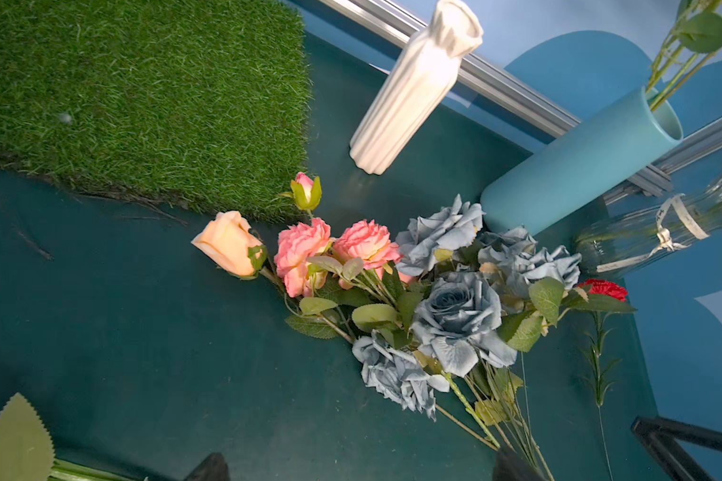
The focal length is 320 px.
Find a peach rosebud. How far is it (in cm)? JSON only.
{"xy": [224, 240], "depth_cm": 26.3}
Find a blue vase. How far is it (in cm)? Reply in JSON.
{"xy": [609, 147], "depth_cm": 33.8}
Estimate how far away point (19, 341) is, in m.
0.221
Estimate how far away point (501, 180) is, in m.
0.450
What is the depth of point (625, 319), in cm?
57.7
